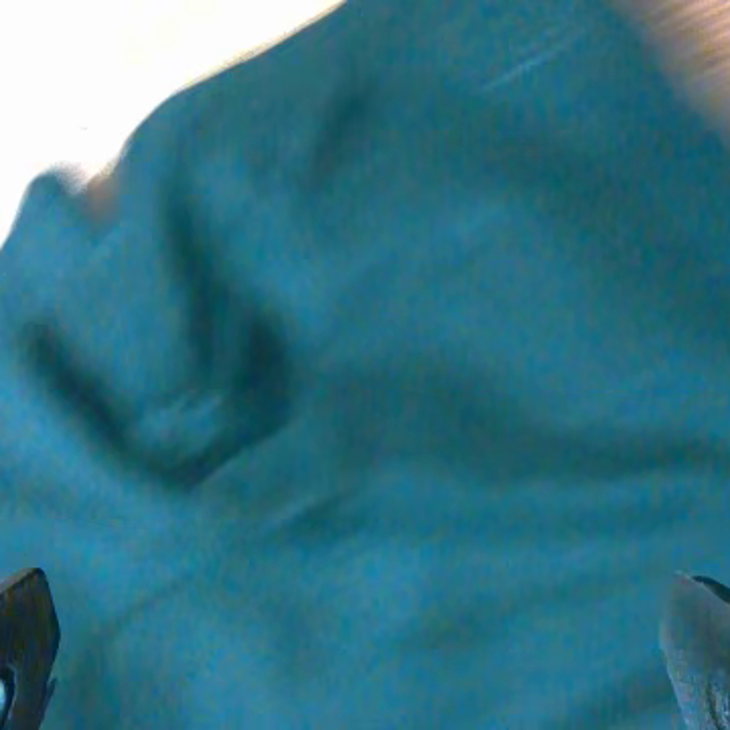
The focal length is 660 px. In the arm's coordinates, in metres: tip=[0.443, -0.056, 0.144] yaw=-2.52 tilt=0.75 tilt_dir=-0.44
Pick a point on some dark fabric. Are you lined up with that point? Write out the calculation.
Dark fabric: pixel (449, 372)
Where the gripper would land, going straight down: (555, 546)
Gap right in the picture ≈ -0.038 m
Gap up in the picture ≈ 0.067 m
Picture right, in the arm's axes = (cos(yaw), sin(yaw)) = (cos(-2.52), sin(-2.52)) = (-0.813, -0.582)
Picture up, in the arm's axes = (-sin(yaw), cos(yaw)) = (0.582, -0.813)
Move = gap right · picture right + gap up · picture up = -0.038 · (-0.813, -0.582) + 0.067 · (0.582, -0.813) = (0.070, -0.032) m
Target = tip + move = (0.443, -0.056) + (0.070, -0.032) = (0.513, -0.088) m
Distance to move = √(0.070² + (-0.032)²) = 0.077 m
Lined up (within 0.02 m)? 0.077 ≥ 0.02, so no
